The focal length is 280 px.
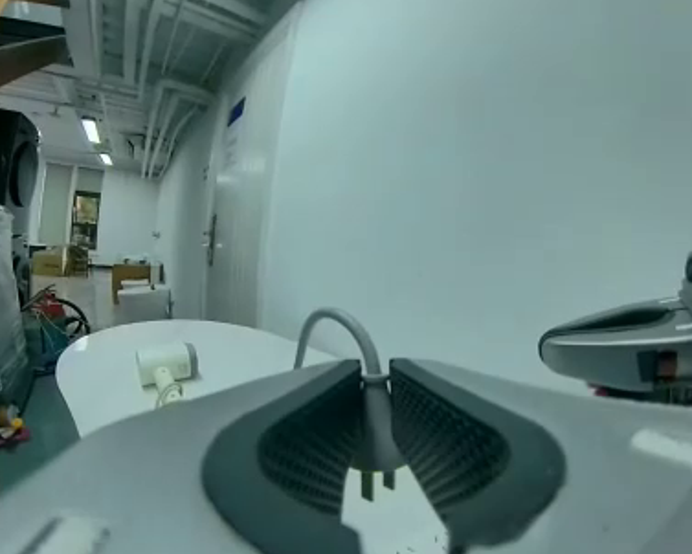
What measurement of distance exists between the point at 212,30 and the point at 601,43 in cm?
189.9

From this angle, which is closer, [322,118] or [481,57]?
[481,57]

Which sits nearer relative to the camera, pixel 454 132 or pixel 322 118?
pixel 454 132

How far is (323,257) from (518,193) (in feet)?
1.678

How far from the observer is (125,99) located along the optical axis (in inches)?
79.42

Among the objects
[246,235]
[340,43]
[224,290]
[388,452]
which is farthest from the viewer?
[224,290]

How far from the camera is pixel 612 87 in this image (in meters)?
0.231

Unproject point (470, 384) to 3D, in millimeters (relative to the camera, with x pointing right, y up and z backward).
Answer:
(39, -36, -84)

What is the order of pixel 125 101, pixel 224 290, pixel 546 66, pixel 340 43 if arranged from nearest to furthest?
pixel 546 66, pixel 340 43, pixel 224 290, pixel 125 101

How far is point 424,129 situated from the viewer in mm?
486

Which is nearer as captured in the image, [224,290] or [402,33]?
[402,33]

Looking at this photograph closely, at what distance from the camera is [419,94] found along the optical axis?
1.594 ft

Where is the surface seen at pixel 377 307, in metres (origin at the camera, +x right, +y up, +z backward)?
(0.068, -0.068, -0.614)

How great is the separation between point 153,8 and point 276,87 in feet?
3.287

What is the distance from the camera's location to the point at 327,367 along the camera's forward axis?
11.0 centimetres

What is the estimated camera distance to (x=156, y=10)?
0.949 metres

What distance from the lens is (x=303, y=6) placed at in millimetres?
852

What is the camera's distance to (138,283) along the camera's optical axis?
3.441 m

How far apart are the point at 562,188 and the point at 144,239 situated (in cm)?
499.3

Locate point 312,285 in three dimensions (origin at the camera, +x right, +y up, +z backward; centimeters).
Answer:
(-9.4, -2.5, -79.9)

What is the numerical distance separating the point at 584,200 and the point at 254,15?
1.753 metres

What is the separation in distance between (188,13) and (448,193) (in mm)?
1798

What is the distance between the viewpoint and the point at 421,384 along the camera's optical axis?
0.310 ft
